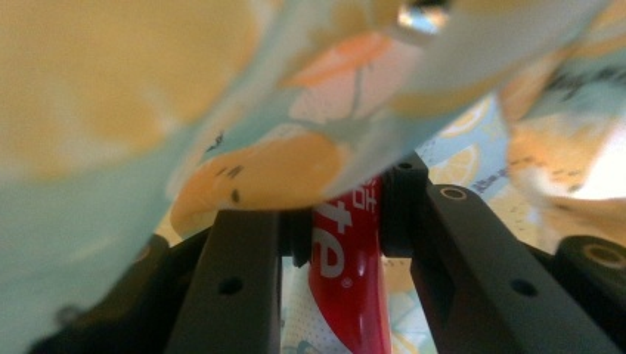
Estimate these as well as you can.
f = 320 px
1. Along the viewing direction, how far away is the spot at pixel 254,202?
It's roughly 0.08 m from the lens.
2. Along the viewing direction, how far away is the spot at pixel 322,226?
0.09 m or so.
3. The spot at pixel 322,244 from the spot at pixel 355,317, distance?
I get 0.02 m.
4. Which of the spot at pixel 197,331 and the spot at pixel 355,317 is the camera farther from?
That would be the spot at pixel 355,317.
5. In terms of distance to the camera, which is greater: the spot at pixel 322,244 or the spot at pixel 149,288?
I think the spot at pixel 322,244.
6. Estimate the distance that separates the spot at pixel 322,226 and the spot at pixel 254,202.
Straight line: 0.02 m.
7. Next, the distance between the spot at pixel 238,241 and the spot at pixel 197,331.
My estimate is 0.02 m.
